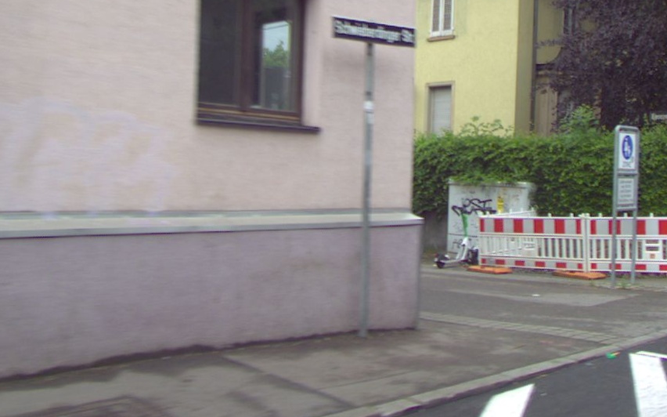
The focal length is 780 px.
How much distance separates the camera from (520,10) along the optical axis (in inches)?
866

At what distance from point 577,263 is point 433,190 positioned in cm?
503

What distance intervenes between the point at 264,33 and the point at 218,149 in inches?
149

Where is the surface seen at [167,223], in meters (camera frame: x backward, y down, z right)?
(-6.07, 0.12, -1.31)

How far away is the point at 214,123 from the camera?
21.4 feet

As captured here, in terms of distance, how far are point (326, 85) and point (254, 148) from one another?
1047 mm

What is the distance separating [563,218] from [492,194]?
303 cm

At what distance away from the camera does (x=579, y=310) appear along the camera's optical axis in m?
9.84

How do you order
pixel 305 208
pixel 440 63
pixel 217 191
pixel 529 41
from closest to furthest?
pixel 217 191 → pixel 305 208 → pixel 529 41 → pixel 440 63

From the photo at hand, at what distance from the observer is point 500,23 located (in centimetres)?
2246

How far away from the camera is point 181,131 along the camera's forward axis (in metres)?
6.29

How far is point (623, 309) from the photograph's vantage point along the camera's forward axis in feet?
32.5

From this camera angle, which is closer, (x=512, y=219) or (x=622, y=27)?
(x=512, y=219)

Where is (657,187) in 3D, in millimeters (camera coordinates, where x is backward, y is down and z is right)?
(-15592, -408, 6358)

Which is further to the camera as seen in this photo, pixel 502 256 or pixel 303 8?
pixel 502 256

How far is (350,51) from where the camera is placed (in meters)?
7.57

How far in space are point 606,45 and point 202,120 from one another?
13.9 m

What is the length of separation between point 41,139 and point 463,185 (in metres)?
13.1

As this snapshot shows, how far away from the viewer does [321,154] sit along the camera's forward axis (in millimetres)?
7368

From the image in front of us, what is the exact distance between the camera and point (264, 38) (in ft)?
32.5

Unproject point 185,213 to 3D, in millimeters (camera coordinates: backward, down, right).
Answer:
(-6324, 39, -1214)

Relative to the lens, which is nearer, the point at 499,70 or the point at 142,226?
the point at 142,226

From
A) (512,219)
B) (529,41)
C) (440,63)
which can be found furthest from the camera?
(440,63)
